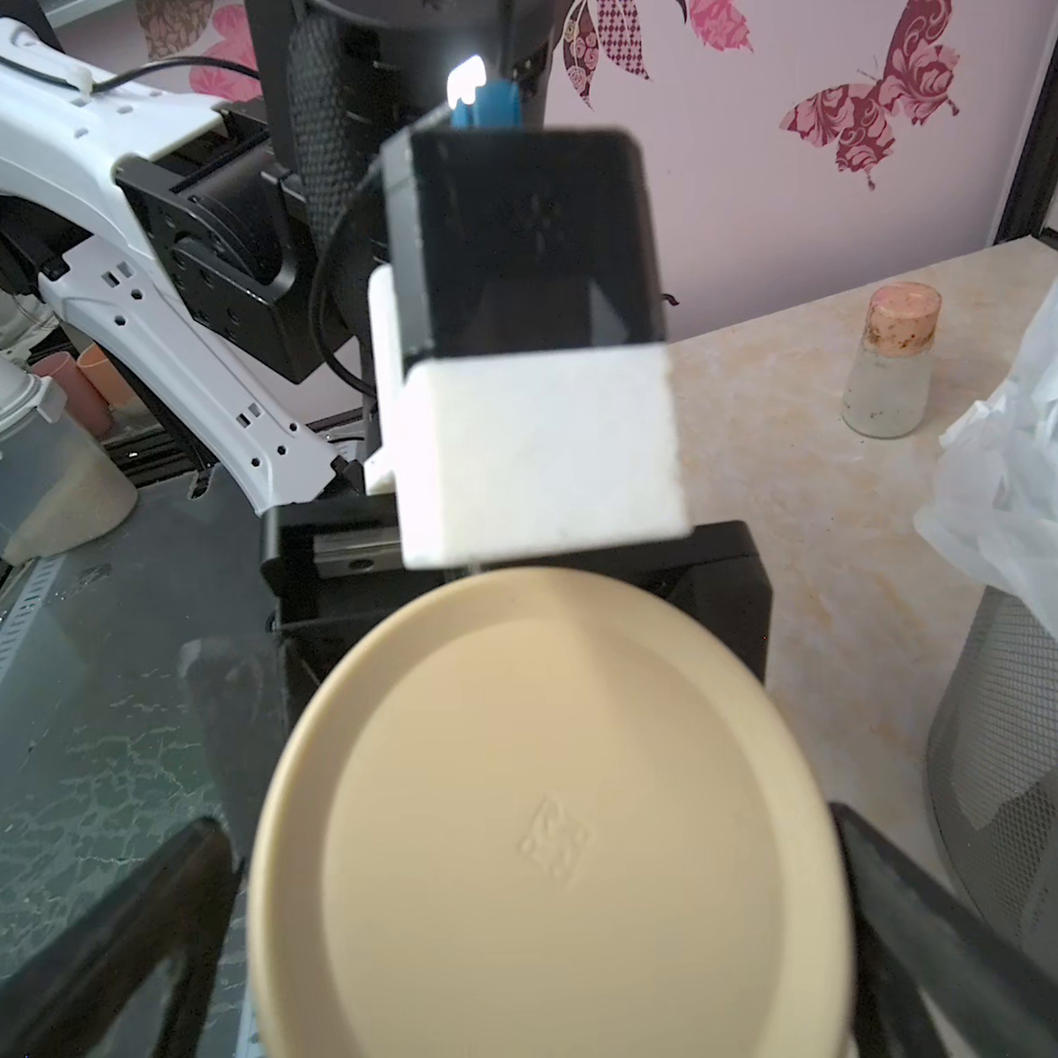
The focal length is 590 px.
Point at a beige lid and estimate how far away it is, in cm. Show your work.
Pixel: (550, 853)
Edge pixels: (263, 813), (826, 813)
Span in the image = 826 - 263 = 563 px
Physical span ~ 7.4 cm
Depth = focal length * physical span / span in the image = 590 * 7.4 / 563 = 7.8 cm
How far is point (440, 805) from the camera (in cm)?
7.8
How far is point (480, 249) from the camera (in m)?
0.063
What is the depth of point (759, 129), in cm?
60.5
